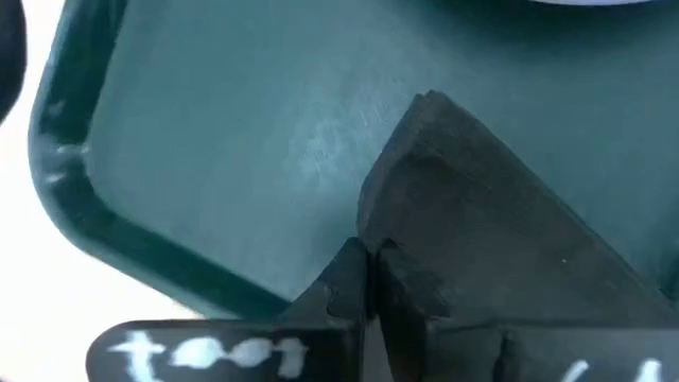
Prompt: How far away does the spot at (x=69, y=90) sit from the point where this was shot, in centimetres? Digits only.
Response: 20.0

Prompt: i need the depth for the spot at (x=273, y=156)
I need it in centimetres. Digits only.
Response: 19.1

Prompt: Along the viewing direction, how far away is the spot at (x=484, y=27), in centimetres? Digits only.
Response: 16.8

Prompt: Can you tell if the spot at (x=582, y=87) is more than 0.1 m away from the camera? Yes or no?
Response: yes

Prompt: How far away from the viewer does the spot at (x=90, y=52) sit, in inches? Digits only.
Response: 7.9

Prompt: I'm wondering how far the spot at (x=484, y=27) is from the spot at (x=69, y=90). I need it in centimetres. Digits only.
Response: 23.4

